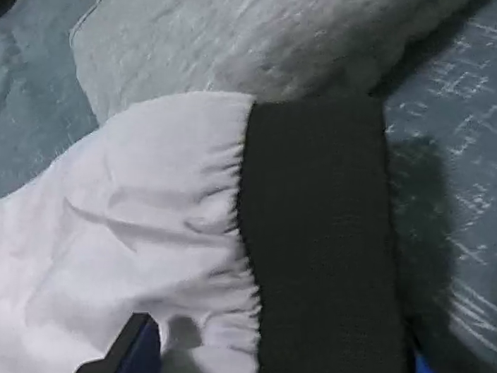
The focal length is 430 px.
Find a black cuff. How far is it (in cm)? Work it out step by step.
Pixel: (312, 212)
Endpoints: (255, 278), (393, 261)
Apparent size = sqrt((393 - 255)^2 + (278 - 261)^2) = 139 px
Real size: about 3.3 cm
Distance from the camera = focal length * real size / apparent size = 430 * 3.3 / 139 = 10.2 cm
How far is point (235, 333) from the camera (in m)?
0.105
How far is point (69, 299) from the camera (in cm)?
14.2
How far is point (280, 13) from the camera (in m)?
0.128
